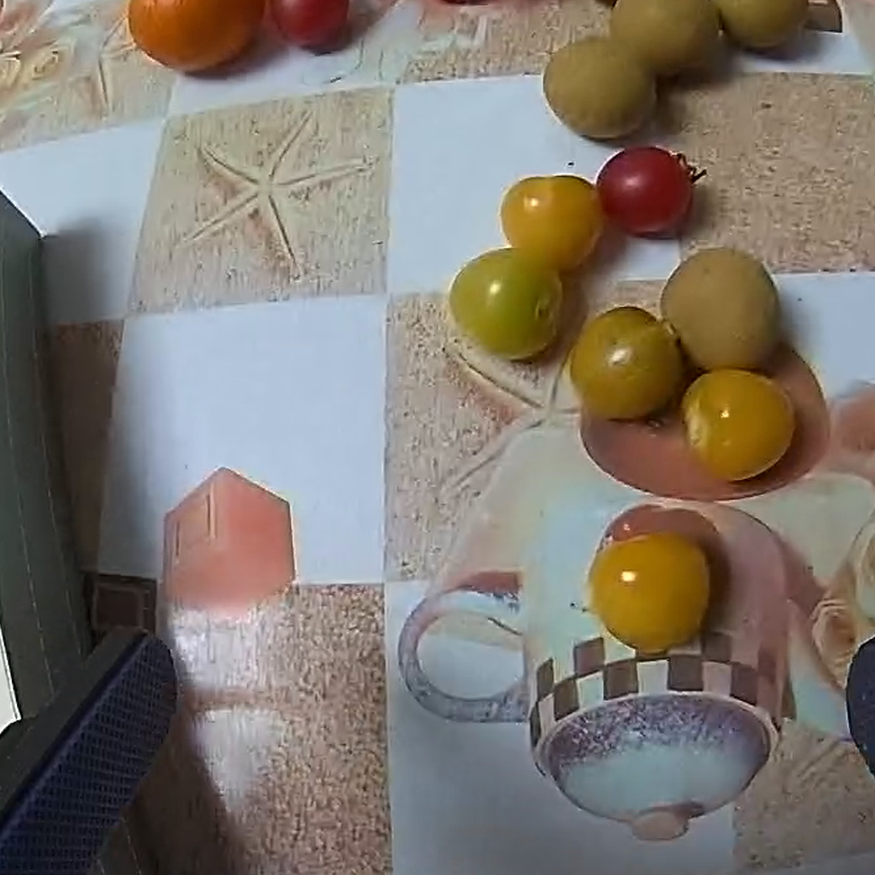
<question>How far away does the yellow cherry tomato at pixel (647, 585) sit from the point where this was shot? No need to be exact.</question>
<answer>About 0.14 meters.</answer>
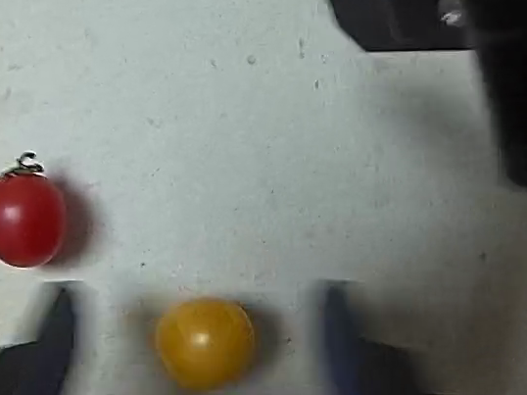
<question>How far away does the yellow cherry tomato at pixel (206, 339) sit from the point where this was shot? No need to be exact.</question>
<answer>About 0.13 meters.</answer>
